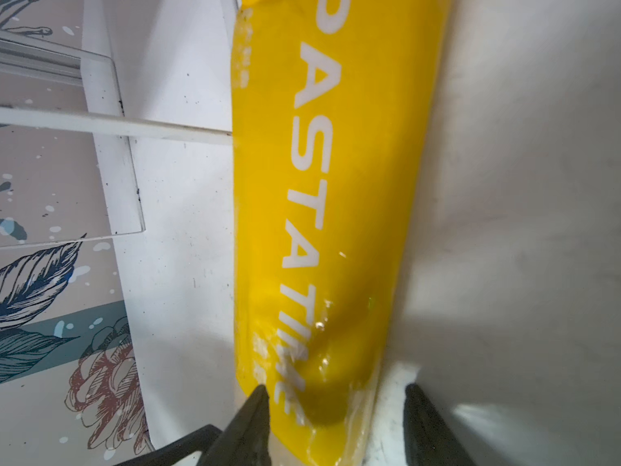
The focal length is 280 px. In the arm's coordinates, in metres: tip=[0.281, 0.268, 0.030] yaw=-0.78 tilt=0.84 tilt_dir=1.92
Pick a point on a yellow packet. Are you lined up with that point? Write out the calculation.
Yellow packet: pixel (335, 65)
Going straight down, the gripper lands at: (334, 398)
Error right in the picture ≈ 0.008 m
Error up in the picture ≈ 0.095 m
Picture right, in the arm's axes = (cos(yaw), sin(yaw)) = (cos(-0.78), sin(-0.78)) = (0.711, -0.703)
Picture up, in the arm's axes = (-sin(yaw), cos(yaw)) = (0.703, 0.711)
Move = error right * picture right + error up * picture up = 0.008 * (0.711, -0.703) + 0.095 * (0.703, 0.711) = (0.072, 0.062) m
New position = tip + move = (0.281, 0.268) + (0.072, 0.062) = (0.353, 0.330) m
Distance to move = sqrt(0.072^2 + 0.062^2) = 0.095 m
Lined up (within 0.02 m)? 0.095 >= 0.02, so no
